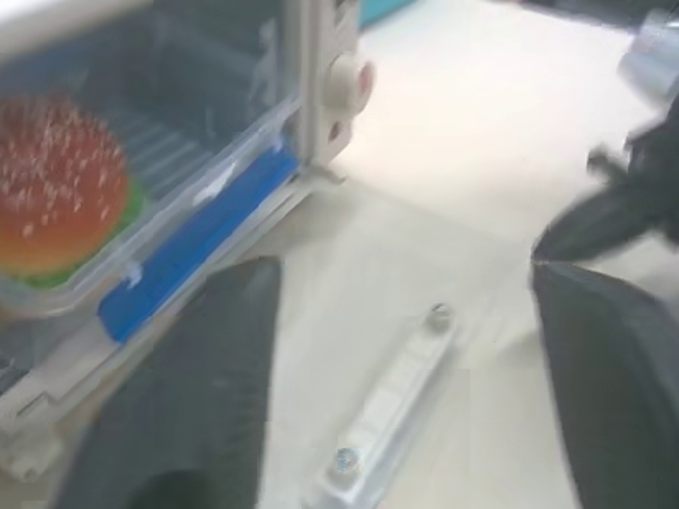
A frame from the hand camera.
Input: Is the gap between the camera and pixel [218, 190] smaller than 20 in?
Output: yes
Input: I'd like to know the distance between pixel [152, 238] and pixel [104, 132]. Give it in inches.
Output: 2.0 in
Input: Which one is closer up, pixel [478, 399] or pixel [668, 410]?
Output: pixel [668, 410]
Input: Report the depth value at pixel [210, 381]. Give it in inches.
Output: 2.8 in
